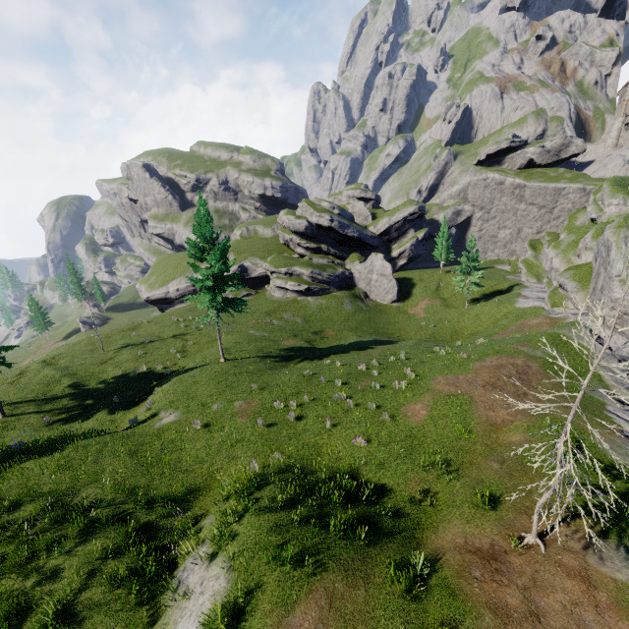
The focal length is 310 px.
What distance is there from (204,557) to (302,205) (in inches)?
2113

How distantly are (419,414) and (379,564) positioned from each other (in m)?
9.64

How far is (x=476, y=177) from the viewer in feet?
214

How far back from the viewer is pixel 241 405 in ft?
72.4

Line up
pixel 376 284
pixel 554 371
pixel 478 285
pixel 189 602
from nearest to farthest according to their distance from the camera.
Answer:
pixel 189 602 < pixel 554 371 < pixel 478 285 < pixel 376 284

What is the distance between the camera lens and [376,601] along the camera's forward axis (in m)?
9.00

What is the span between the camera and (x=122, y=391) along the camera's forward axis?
28.8 metres

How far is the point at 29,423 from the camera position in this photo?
82.0 feet

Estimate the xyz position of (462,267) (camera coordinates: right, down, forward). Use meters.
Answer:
(21.44, -6.77, 45.59)

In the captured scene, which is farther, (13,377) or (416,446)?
(13,377)

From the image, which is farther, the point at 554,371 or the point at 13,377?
the point at 13,377

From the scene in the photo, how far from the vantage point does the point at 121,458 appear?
692 inches

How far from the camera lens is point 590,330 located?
2594cm

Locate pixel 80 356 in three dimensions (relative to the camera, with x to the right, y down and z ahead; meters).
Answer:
(-27.20, 4.85, 36.50)

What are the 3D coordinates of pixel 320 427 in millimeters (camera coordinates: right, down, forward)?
(381, 6709, 18750)

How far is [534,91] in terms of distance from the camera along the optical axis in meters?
77.3

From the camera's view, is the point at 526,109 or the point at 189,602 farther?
the point at 526,109

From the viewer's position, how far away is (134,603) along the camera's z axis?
34.9 feet

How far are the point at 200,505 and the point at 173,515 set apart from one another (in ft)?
3.79

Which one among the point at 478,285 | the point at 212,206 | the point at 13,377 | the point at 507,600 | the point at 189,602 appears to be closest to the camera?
the point at 507,600

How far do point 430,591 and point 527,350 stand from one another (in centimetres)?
2029

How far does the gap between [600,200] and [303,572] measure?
58.6 metres

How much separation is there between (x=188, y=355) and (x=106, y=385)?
26.4 ft
